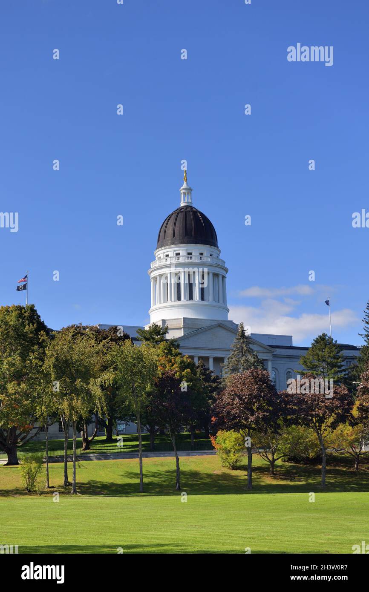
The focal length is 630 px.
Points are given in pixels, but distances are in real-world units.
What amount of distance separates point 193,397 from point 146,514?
1559 inches

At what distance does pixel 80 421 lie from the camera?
60.4m

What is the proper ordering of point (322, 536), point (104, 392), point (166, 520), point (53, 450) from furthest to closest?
point (53, 450)
point (104, 392)
point (166, 520)
point (322, 536)

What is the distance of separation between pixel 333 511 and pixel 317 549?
16.4 m

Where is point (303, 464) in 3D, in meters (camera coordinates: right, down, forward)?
(11.07, 15.72, 58.44)

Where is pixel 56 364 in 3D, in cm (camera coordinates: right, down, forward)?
(-920, 490, 4488)

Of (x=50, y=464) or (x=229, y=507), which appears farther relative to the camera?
(x=50, y=464)

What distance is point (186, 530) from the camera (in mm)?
18000

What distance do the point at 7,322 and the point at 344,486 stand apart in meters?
30.9

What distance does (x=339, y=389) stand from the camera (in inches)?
2099

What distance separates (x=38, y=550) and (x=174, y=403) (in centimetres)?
3674

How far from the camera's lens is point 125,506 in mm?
30969

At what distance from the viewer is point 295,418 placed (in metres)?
51.4

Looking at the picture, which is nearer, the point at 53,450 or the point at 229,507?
the point at 229,507

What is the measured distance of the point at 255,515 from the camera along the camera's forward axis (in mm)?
25047

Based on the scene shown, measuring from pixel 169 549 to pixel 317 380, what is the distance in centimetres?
4455

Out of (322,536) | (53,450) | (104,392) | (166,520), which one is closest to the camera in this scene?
(322,536)

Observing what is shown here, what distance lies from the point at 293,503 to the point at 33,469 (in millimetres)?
19683

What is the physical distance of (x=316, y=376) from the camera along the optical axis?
195 feet

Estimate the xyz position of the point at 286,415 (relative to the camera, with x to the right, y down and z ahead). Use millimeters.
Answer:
(8238, 9724, 50781)

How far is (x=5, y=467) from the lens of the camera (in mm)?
53031

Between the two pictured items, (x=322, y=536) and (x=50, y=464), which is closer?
(x=322, y=536)
